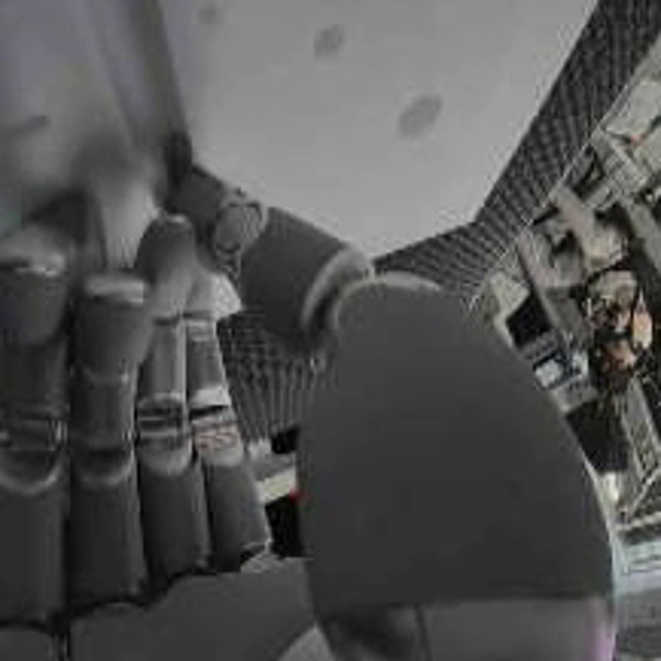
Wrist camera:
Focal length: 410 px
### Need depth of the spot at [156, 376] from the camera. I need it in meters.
Maybe 0.103 m.

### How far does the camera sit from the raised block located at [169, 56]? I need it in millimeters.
It's roughly 83 mm from the lens.

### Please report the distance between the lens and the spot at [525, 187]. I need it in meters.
Approximately 0.259 m.

